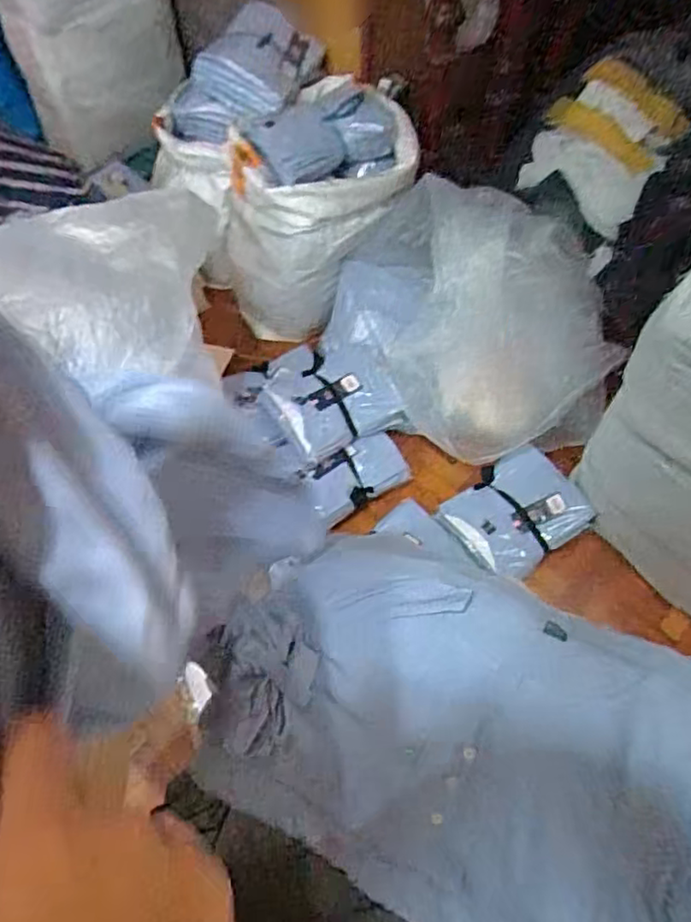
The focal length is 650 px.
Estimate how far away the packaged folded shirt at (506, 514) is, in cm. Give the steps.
Edges: (467, 552), (565, 475)
Real size ≈ 25.5 cm
Size in pixels = sqrt((565 - 467)^2 + (552 - 475)^2) = 125 px
Distance from the camera = focal length * real size / size in pixels = 650 * 25.5 / 125 = 132.6 cm
